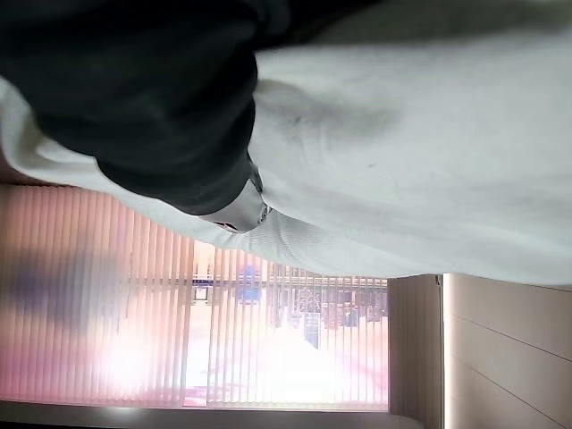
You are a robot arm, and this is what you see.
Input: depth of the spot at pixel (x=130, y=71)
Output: Around 0.118 m
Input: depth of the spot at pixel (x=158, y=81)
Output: Around 0.125 m
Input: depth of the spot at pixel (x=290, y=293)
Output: Around 1.779 m
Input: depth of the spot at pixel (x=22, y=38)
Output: Around 0.105 m
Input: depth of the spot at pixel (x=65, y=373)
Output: Around 1.763 m
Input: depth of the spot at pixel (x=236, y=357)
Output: Around 1.703 m
